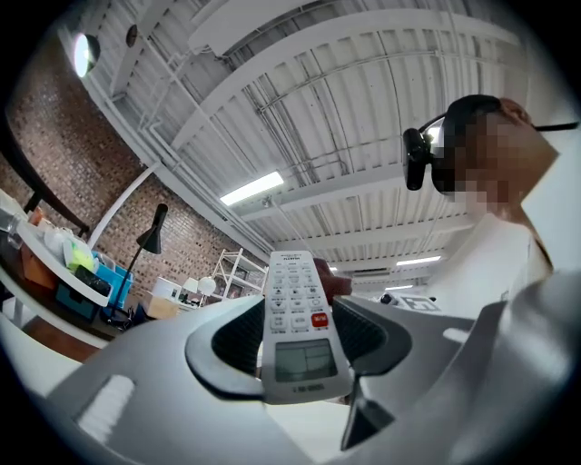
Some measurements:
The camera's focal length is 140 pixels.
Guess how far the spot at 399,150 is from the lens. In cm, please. Approximately 151.3 cm.
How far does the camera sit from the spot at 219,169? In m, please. It's roughly 2.282 m from the lens.
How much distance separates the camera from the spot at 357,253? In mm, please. About 4016 mm from the camera.
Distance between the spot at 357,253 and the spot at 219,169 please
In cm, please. Close to 422.7 cm.
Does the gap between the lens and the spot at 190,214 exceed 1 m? yes
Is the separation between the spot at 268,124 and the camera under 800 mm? no
